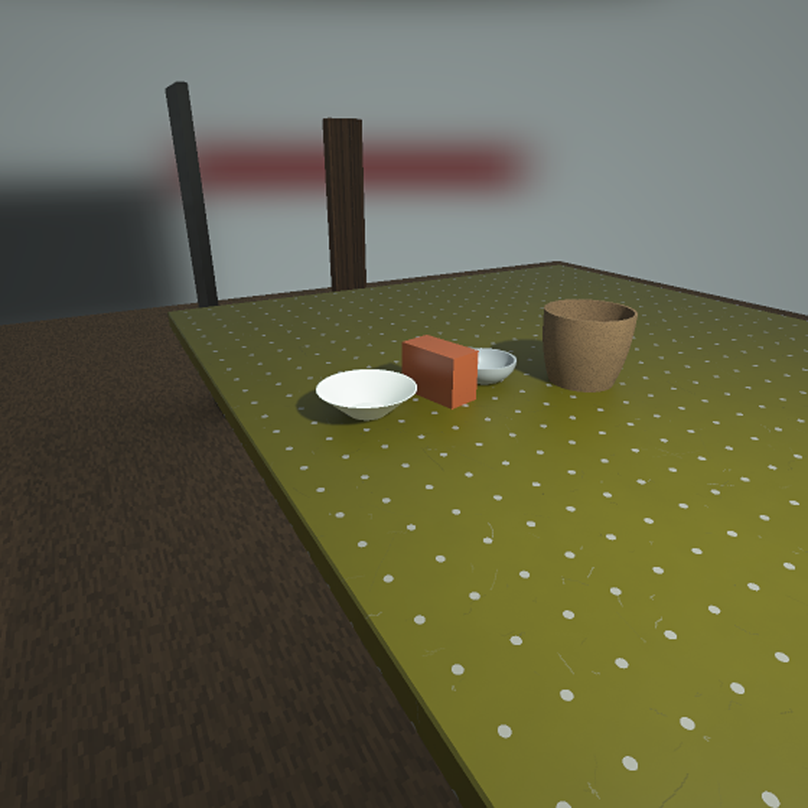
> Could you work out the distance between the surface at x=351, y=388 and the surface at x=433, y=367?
98 mm
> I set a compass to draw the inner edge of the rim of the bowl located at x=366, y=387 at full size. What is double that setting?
107 mm
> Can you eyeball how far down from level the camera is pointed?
24 degrees
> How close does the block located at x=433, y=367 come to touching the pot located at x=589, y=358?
99 mm
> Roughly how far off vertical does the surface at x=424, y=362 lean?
0 degrees
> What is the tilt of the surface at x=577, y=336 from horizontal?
87 degrees
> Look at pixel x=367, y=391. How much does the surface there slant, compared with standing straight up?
49 degrees
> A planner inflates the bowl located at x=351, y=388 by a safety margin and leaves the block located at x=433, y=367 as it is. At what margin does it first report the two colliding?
19 mm
